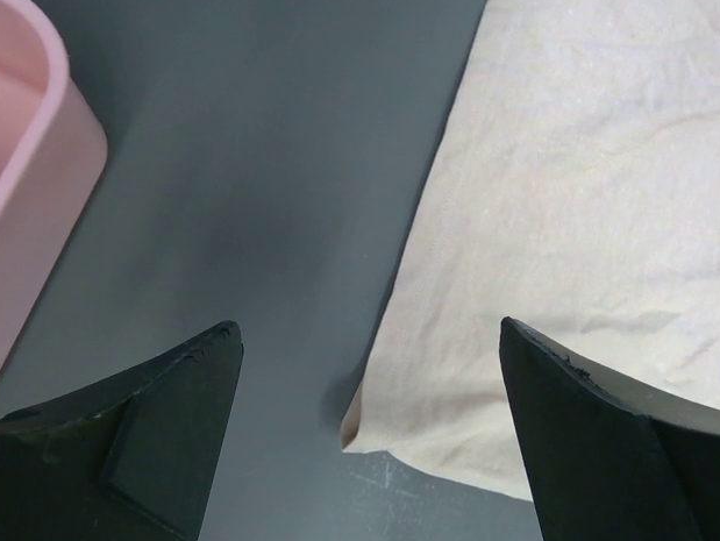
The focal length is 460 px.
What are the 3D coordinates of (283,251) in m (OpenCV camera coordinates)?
(-0.040, -0.010, 0.236)

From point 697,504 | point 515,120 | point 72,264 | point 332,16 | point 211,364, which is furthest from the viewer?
point 515,120

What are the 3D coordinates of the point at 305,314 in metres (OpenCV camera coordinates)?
(-0.028, 0.023, 0.237)

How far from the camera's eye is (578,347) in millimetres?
270

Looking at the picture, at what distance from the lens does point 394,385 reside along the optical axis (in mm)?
242

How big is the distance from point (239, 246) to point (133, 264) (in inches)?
1.99

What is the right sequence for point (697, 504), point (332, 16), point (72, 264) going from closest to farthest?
point (697, 504) → point (72, 264) → point (332, 16)

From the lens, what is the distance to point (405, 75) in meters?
0.255

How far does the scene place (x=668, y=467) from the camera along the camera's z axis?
0.063 metres

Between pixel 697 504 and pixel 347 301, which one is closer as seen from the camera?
pixel 697 504

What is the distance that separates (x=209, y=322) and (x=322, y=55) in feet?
0.503

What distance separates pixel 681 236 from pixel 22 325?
0.374 metres

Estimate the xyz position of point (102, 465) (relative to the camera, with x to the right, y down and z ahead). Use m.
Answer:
(-0.042, 0.032, 0.074)

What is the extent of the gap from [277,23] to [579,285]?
0.747 feet

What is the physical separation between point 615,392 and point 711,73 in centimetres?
32.8

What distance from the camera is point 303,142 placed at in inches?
9.46

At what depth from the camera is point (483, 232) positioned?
259 millimetres

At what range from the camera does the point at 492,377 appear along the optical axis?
0.256 meters

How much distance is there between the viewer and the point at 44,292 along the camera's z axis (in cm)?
21.0

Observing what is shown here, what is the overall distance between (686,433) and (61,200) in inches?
8.30

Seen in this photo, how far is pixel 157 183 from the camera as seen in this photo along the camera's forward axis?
22.3cm

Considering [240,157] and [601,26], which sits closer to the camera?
[240,157]
